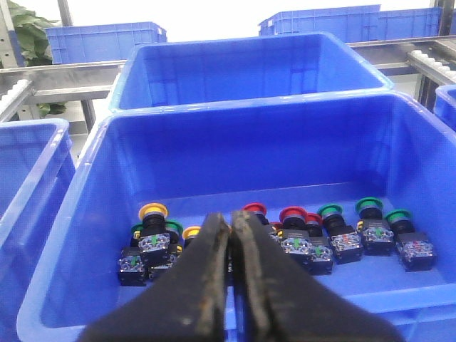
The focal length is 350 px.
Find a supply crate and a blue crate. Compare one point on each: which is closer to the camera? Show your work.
Supply crate: pixel (251, 69), depth ≈ 79.2 cm
Blue crate: pixel (97, 43), depth ≈ 142.7 cm
Depths: 79.2 < 142.7
Closer to the camera: supply crate
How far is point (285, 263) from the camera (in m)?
0.082
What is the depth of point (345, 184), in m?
0.575
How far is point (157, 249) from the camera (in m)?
0.414
